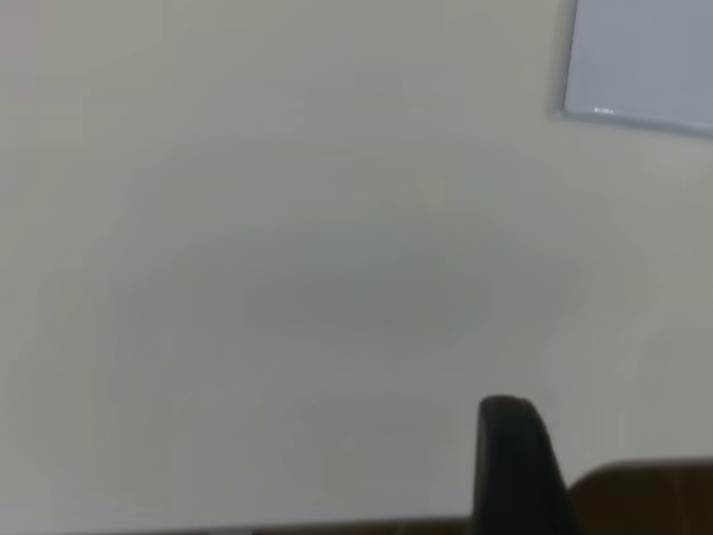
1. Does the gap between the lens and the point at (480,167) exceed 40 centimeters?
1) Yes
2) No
1) Yes
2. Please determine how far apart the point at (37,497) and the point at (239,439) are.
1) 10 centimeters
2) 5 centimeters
1) 10 centimeters
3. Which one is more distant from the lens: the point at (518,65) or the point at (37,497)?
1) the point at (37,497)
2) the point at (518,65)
2) the point at (518,65)
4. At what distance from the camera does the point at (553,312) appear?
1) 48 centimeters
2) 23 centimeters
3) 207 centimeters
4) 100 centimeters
1) 48 centimeters
